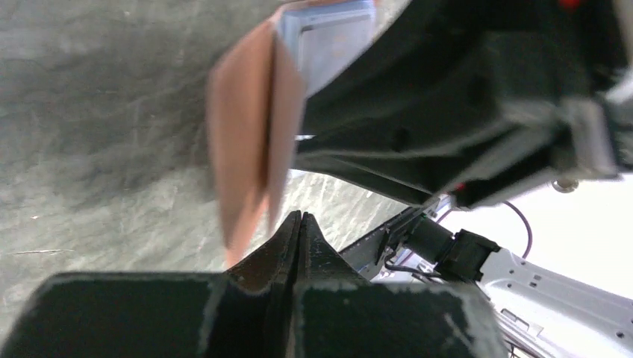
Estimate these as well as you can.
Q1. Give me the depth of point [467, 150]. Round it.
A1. 0.10 m

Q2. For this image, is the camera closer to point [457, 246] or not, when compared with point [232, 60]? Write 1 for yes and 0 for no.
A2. 0

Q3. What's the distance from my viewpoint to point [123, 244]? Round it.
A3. 0.15 m

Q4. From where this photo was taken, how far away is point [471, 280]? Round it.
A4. 0.44 m

